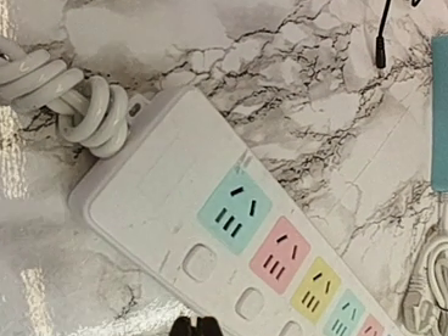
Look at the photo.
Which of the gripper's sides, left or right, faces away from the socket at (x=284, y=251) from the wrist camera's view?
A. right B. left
B
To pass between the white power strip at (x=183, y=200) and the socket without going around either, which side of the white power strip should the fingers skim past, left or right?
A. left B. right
B
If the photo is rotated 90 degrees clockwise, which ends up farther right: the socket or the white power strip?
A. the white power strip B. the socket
A
